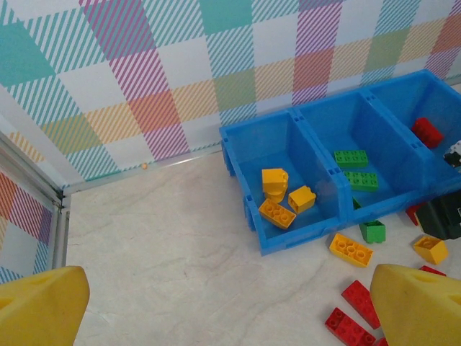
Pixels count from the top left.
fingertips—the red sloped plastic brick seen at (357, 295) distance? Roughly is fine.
roughly 42 cm

